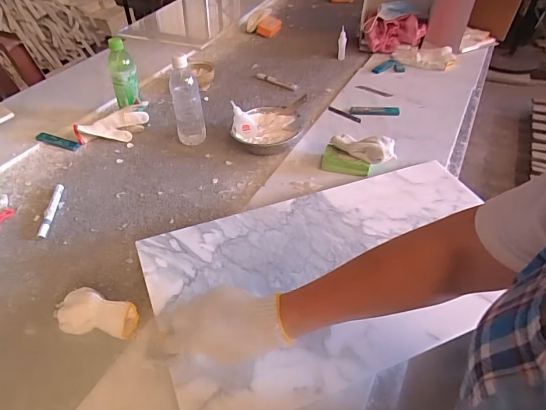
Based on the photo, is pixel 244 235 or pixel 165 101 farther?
pixel 165 101

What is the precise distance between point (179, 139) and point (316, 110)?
36.0 cm

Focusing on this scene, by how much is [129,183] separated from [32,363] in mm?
381

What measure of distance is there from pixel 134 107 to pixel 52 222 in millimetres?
346

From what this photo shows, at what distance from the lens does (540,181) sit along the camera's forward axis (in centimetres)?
31.9

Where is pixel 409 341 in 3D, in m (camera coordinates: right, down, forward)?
(0.180, 0.181, 0.518)

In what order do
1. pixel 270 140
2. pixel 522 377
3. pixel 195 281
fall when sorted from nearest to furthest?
1. pixel 522 377
2. pixel 195 281
3. pixel 270 140

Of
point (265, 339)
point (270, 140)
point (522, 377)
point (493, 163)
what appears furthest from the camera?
point (493, 163)

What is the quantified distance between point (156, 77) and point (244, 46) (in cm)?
35.5

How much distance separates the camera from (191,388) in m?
0.435

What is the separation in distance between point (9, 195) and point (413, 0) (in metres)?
1.244

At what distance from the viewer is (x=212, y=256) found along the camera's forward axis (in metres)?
0.562

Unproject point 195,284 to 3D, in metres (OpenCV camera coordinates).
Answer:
(-0.112, 0.113, 0.526)

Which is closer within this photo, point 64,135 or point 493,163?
point 64,135

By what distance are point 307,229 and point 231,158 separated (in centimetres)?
28.4

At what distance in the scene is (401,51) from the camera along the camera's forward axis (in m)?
1.196

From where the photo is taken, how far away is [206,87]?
1062 mm

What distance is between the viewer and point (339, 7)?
157.7cm

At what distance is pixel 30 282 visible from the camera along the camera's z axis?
1.882 ft

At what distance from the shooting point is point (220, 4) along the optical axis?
1.958 m

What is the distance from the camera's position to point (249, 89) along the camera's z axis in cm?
106.5

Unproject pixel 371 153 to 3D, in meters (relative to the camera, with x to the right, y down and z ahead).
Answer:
(0.189, -0.099, 0.750)

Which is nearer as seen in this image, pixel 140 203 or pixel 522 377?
pixel 522 377
